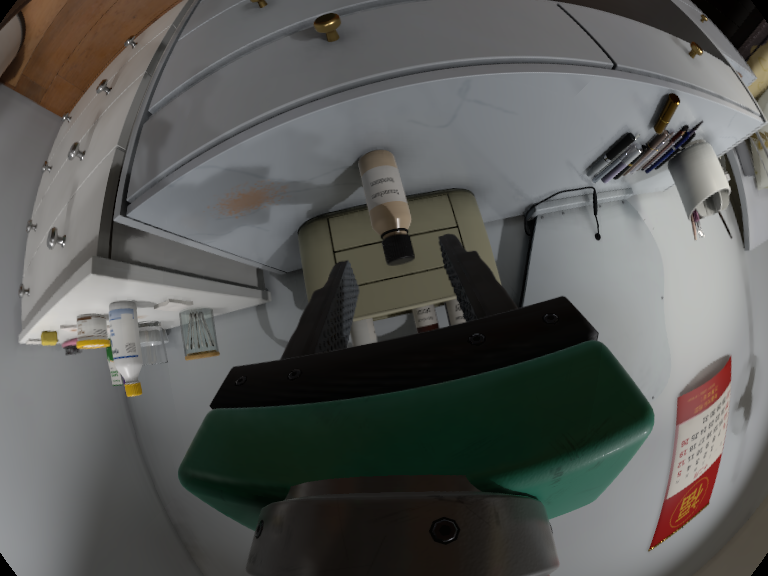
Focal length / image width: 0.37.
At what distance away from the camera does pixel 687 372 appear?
39.6 cm

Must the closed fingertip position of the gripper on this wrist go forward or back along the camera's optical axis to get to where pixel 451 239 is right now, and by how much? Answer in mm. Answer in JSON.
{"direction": "back", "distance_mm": 23}

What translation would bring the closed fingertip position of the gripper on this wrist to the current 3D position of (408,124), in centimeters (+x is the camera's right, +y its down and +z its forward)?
(1.1, -11.6, 1.5)

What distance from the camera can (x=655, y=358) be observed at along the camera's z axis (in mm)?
388

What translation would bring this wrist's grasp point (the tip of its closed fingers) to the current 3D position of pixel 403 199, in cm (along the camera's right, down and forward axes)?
(0.7, -5.7, 3.9)

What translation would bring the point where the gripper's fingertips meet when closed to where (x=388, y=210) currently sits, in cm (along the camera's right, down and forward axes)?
(-0.5, -4.6, 3.2)

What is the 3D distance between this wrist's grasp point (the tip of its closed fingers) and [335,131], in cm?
11.4

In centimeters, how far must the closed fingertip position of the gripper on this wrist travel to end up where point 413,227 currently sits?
15.5

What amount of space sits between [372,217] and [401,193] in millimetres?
32

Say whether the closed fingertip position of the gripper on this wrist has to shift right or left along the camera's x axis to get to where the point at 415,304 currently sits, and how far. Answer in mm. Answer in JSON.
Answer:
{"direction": "right", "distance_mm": 27}

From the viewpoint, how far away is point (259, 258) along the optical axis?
0.434m

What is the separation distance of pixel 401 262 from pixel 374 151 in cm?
10.0

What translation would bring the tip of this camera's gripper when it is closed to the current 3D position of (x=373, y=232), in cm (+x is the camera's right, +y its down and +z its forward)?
(-2.1, -5.0, 14.2)

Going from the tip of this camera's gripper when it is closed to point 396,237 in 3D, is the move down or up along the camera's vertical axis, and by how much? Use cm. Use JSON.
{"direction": "up", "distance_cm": 2.4}

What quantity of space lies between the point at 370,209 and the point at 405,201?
0.030 m

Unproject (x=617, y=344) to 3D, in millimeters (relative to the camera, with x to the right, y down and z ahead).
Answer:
(459, 111, 411)

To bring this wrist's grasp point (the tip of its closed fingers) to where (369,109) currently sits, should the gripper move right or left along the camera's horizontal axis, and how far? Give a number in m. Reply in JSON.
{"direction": "left", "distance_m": 0.019}

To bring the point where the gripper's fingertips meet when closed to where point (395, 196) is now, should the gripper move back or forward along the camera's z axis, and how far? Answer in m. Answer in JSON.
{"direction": "forward", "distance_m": 0.034}

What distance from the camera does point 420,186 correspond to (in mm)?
317

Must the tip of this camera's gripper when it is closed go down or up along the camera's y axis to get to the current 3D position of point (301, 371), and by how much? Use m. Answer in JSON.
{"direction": "down", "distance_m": 0.039}
